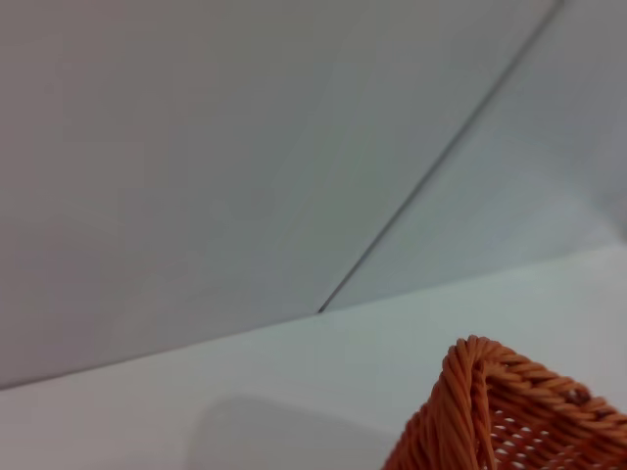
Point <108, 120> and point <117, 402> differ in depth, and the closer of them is point <108, 120>.
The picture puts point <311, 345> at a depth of 14.8 in.
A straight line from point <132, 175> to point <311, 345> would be 7.9 in long.
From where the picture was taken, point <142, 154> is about 8.0 in away.
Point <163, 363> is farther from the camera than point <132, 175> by 4.4 in.
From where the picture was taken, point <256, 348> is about 14.0 in away.
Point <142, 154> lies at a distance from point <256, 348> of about 7.1 in.
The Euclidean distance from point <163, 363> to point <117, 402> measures 1.3 in.
